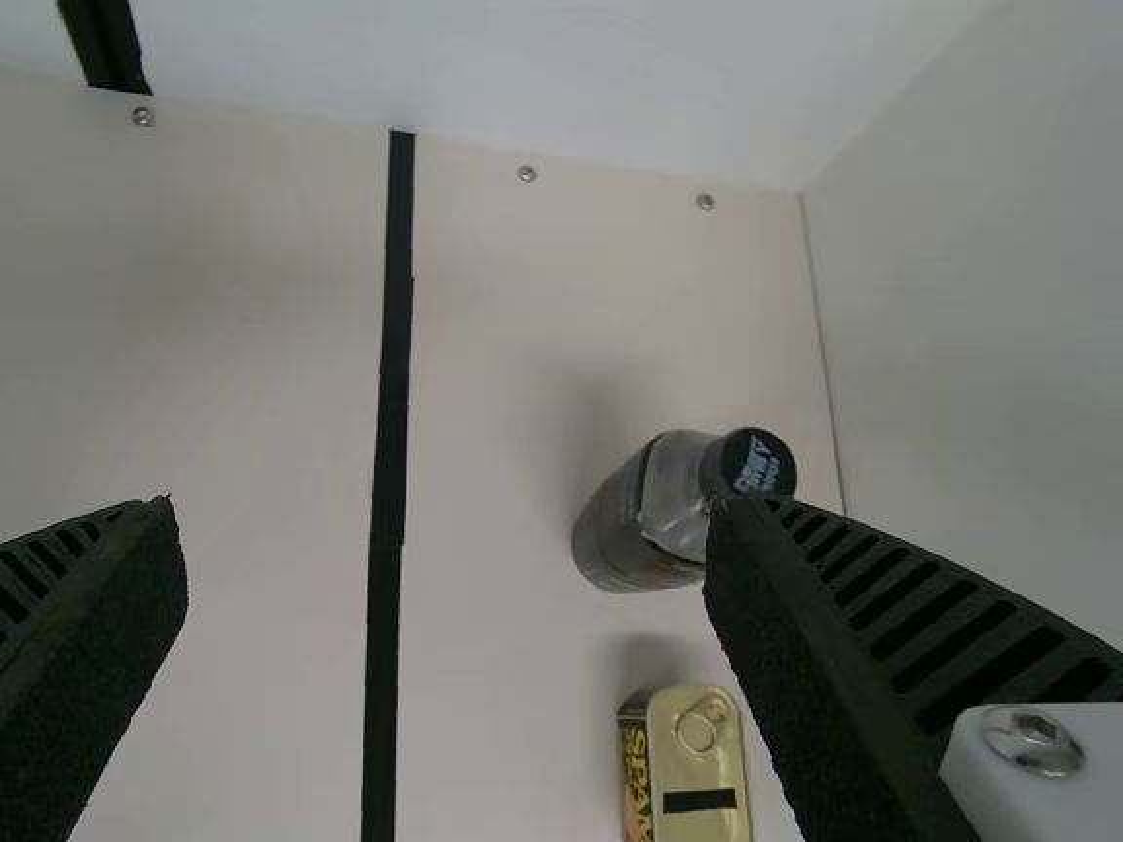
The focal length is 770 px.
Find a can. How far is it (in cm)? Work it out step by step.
Location: (683, 765)
Edges: (623, 789), (745, 785)
Size in the image = sqrt((745 - 623)^2 + (789 - 785)^2) = 122 px
Physical size: about 6.5 cm
Distance from the camera = focal length * physical size / size in the image = 770 * 6.5 / 122 = 41.0 cm
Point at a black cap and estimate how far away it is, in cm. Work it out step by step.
Location: (753, 462)
Edges: (703, 460), (794, 462)
Size in the image = sqrt((794 - 703)^2 + (462 - 460)^2) = 91 px
Physical size: about 4.1 cm
Distance from the camera = focal length * physical size / size in the image = 770 * 4.1 / 91 = 34.7 cm
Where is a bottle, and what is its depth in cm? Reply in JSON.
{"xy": [640, 535], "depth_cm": 36.7}
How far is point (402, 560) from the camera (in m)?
0.446
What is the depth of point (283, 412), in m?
0.456
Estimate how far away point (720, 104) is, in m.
0.514
